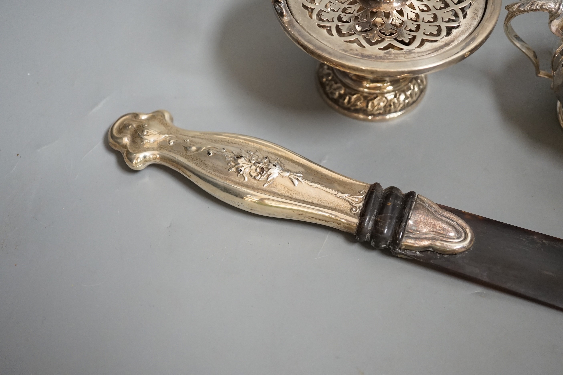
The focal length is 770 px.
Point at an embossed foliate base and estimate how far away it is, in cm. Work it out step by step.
Pixel: (369, 94)
Edges: (319, 88), (420, 98)
Apparent size = √((420 - 319)² + (98 - 88)²) = 101 px
Actual size ≈ 4.5 cm
Depth = focal length × actual size / apparent size = 770 × 4.5 / 101 = 34.3 cm
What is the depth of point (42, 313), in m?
0.299
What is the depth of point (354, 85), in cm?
34.2
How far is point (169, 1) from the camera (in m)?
0.376
